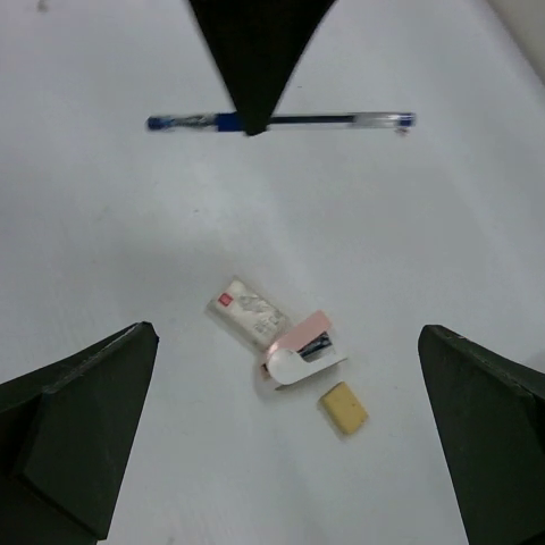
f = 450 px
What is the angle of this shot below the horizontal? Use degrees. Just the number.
63
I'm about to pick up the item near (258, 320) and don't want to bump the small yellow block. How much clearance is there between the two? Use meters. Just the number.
0.054
